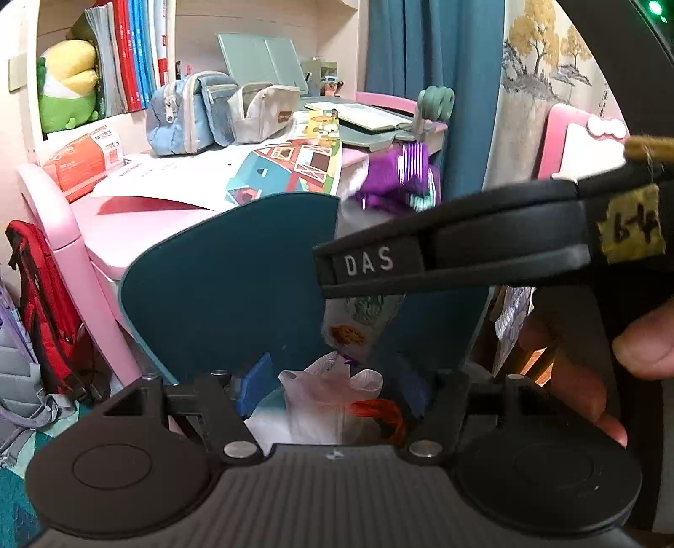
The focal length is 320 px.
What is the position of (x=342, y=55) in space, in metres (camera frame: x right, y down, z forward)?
(0.035, -0.894, 1.016)

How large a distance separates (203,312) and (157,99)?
0.281 metres

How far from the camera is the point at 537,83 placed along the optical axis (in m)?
0.707

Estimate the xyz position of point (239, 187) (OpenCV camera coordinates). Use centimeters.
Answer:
(-9.6, -9.6, 30.5)

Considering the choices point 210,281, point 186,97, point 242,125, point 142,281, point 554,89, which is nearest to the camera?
point 142,281

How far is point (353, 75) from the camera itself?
1053 mm

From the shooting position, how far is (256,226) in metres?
0.294

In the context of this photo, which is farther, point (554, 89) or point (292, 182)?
point (554, 89)

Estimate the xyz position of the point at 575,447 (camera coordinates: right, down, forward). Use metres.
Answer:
(0.055, 0.038, 0.048)

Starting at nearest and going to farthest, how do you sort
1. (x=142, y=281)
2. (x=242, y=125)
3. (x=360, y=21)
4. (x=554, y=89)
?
(x=142, y=281) < (x=242, y=125) < (x=554, y=89) < (x=360, y=21)

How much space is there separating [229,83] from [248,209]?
10.59 inches

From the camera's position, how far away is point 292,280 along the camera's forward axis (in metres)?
0.347

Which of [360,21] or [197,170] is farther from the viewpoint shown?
[360,21]

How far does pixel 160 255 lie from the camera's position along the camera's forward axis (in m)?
0.216

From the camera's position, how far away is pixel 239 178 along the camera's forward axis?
12.21 inches

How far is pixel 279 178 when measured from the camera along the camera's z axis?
0.330 m

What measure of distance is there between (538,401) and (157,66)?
0.685 metres

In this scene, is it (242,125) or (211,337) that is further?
(242,125)

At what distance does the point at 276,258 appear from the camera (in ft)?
1.066

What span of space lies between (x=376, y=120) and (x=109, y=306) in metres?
0.603

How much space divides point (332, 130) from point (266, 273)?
32.6 centimetres

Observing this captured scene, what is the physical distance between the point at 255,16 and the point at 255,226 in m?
0.916

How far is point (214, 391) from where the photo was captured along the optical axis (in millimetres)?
87
